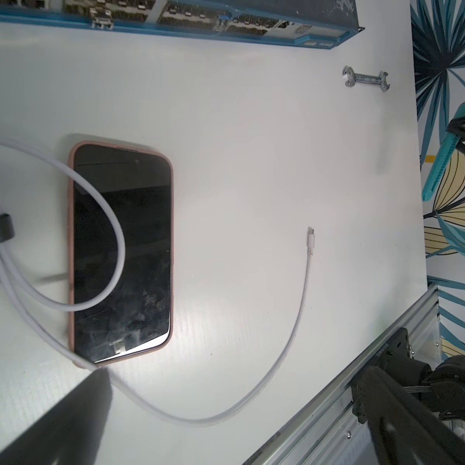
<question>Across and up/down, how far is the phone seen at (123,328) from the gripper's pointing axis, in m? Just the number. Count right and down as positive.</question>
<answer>-0.084, 0.061</answer>
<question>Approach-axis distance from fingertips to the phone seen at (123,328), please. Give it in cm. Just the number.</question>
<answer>8.1</answer>
